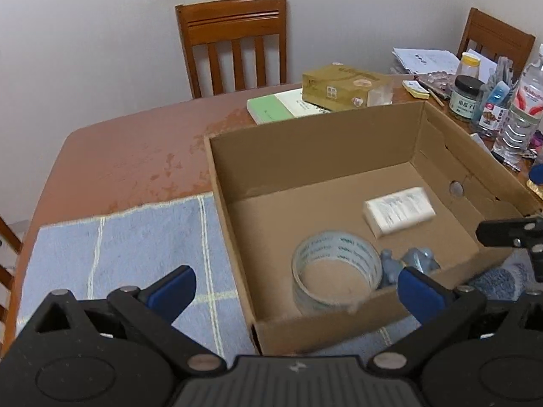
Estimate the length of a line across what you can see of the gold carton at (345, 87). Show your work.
Real size ~ 14.2 cm
Opposite edges: (301, 87), (393, 87)
Size in the image = 393 - 301 = 92 px
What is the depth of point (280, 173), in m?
0.349
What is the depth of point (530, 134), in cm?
38.0
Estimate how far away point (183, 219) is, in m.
0.337
